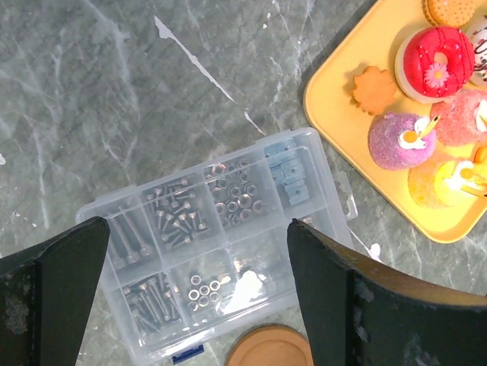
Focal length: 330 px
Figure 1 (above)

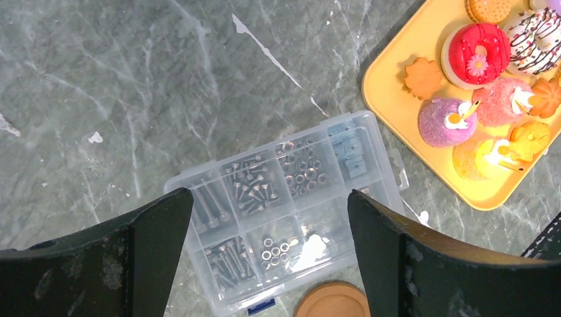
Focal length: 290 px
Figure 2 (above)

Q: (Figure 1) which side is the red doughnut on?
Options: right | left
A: right
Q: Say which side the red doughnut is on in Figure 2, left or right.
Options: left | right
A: right
